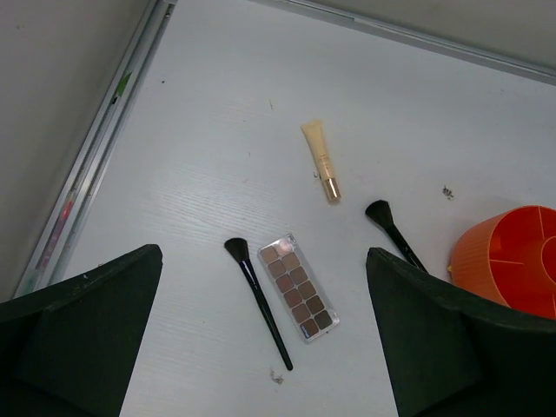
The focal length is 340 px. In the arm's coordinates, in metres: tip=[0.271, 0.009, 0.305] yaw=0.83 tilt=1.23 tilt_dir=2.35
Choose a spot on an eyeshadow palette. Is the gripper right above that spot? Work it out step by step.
Eyeshadow palette: at (307, 304)
Spot straight below the gripper: (239, 304)
Offset right in the image ≈ 0.085 m
Offset up in the image ≈ 0.002 m
Image right, in the arm's axes = (cos(yaw), sin(yaw)) = (cos(0.83), sin(0.83)) = (0.675, 0.738)
Image up, in the arm's axes = (-sin(yaw), cos(yaw)) = (-0.738, 0.675)
Move = offset right * image right + offset up * image up = 0.085 * (0.675, 0.738) + 0.002 * (-0.738, 0.675) = (0.056, 0.064) m
Goal = tip + move = (0.271, 0.009) + (0.056, 0.064) = (0.327, 0.073) m
Length of the move = sqrt(0.056^2 + 0.064^2) = 0.085 m
Lined up (within 0.02 m)? 0.085 >= 0.02, so no
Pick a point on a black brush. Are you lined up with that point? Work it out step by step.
Black brush: at (379, 212)
Spot straight below the gripper: (239, 304)
Offset right in the image ≈ 0.185 m
Offset up in the image ≈ 0.124 m
Image right, in the arm's axes = (cos(yaw), sin(yaw)) = (cos(0.83), sin(0.83)) = (0.675, 0.738)
Image up, in the arm's axes = (-sin(yaw), cos(yaw)) = (-0.738, 0.675)
Move = offset right * image right + offset up * image up = 0.185 * (0.675, 0.738) + 0.124 * (-0.738, 0.675) = (0.033, 0.220) m
Goal = tip + move = (0.271, 0.009) + (0.033, 0.220) = (0.304, 0.229) m
Length of the move = sqrt(0.033^2 + 0.220^2) = 0.222 m
Lined up (within 0.02 m)? 0.222 >= 0.02, so no
